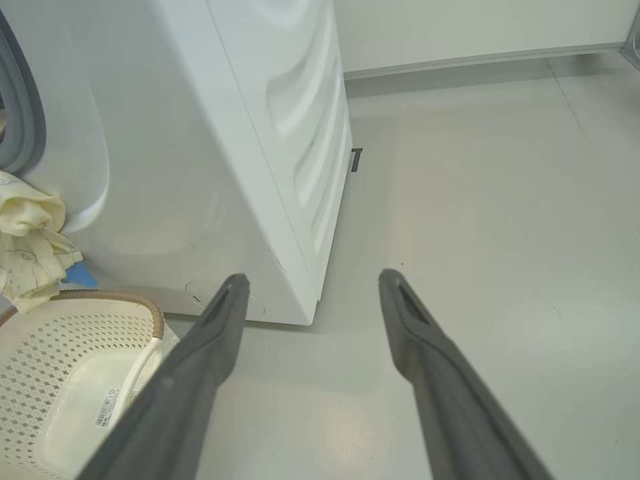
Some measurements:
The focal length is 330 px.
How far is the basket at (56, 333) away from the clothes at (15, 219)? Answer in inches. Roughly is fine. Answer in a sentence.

I get 9 inches.

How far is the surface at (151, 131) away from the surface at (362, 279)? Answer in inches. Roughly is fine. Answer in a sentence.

I get 14 inches.

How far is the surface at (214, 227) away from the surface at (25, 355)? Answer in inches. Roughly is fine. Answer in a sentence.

I get 15 inches.

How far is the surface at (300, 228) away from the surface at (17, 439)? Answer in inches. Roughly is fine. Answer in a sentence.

I get 19 inches.

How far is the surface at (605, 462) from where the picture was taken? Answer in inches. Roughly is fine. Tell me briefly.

Approximately 12 inches.

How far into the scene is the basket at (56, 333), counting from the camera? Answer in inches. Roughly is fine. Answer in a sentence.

The basket at (56, 333) sits about 18 inches away.

